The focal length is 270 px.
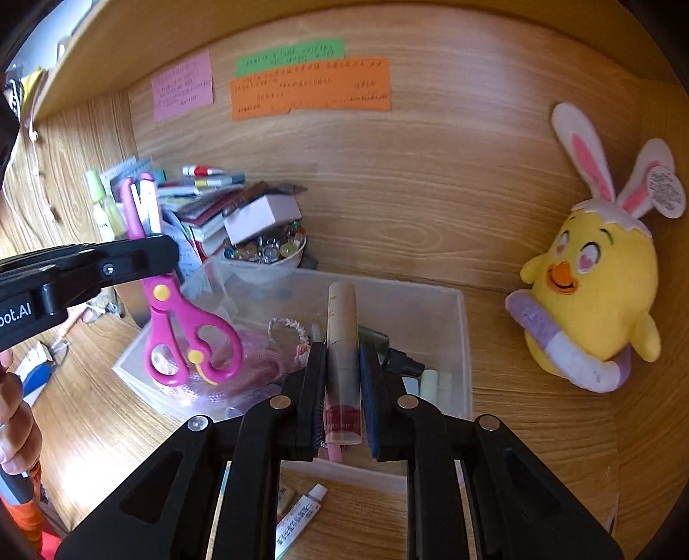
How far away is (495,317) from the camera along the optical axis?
28.3cm

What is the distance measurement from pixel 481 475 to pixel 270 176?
36.6 centimetres

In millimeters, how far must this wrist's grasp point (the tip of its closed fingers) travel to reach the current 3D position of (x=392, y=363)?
103

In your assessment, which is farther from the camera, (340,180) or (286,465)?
(340,180)

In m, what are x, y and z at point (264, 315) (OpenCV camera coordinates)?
(-0.086, 0.034, 0.300)

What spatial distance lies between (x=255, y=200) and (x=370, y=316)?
18.1 centimetres

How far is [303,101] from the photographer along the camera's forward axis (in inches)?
9.98

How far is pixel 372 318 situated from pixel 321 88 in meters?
0.259

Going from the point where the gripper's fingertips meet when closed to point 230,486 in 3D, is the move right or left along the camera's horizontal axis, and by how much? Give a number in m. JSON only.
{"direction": "left", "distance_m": 0.026}

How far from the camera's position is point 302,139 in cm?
28.5

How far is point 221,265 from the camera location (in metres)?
0.266

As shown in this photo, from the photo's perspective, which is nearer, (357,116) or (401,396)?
(401,396)

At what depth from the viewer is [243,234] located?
29.9 centimetres

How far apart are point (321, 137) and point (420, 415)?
11.87 inches

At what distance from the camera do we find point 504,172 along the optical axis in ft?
0.759

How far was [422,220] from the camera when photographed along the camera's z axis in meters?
0.302

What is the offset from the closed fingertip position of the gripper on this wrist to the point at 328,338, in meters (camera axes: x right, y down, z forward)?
(-0.006, -0.012, -0.005)

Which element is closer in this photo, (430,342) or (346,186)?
(430,342)

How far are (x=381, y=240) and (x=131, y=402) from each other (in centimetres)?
36.1

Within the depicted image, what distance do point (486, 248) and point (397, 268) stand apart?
123 millimetres

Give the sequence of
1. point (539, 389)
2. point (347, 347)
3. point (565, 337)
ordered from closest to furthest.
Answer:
point (347, 347) → point (565, 337) → point (539, 389)

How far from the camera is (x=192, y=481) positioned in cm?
4.5

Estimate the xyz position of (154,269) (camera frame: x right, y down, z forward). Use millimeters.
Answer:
(-85, -8, 101)

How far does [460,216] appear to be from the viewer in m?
0.283

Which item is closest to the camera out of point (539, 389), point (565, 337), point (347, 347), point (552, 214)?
point (347, 347)

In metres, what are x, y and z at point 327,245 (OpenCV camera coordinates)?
(-0.016, -0.057, 0.365)

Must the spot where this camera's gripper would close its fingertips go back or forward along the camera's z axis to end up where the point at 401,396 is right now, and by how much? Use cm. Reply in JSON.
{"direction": "back", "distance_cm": 4.6}
